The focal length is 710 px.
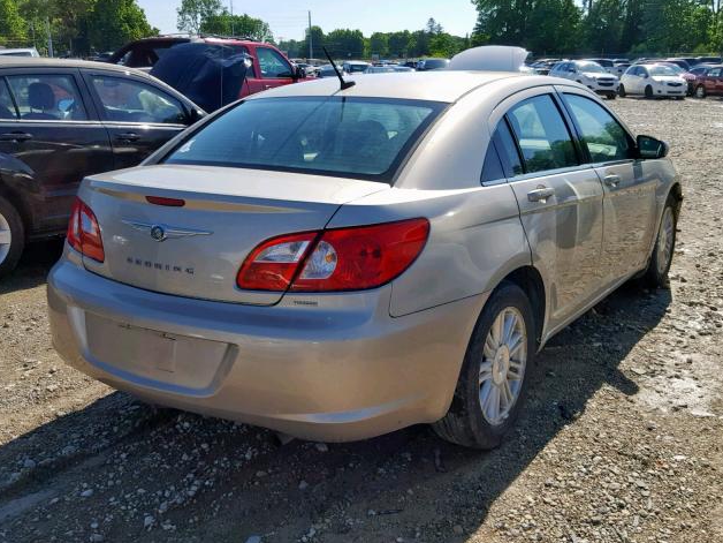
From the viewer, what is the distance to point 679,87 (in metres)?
31.1

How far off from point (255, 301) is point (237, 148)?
41.8 inches

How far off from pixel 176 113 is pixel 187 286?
469 cm

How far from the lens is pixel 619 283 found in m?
4.55

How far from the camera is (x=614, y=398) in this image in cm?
369

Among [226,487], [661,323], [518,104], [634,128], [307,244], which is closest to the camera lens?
[307,244]

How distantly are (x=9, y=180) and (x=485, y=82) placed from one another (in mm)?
3844

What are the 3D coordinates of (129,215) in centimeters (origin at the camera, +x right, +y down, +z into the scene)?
(-90, -22, 273)

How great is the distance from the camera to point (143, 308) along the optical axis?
2618mm

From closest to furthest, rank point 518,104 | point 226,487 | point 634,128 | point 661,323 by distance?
1. point 226,487
2. point 518,104
3. point 661,323
4. point 634,128

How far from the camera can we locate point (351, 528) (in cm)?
263

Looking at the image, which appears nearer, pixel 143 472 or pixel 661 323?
pixel 143 472

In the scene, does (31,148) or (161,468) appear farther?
(31,148)

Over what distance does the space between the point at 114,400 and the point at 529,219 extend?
2266mm

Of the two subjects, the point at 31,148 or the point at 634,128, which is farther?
the point at 634,128

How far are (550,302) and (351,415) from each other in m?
1.45

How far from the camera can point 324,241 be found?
2433 mm

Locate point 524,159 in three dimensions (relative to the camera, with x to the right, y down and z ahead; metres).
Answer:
(0.78, -0.53, 3.37)

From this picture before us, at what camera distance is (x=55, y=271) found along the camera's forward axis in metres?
3.06

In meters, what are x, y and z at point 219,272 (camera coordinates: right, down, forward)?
(-0.51, 0.00, 2.51)

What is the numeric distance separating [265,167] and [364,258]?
2.71ft

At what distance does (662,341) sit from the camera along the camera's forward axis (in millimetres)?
4482

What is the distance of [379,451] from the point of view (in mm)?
3154
